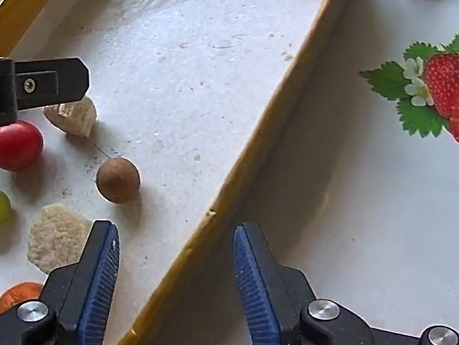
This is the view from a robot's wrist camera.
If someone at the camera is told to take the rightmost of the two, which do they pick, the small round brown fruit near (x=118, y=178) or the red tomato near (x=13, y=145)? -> The small round brown fruit
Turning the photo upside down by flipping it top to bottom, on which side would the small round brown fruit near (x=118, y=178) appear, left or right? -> Left
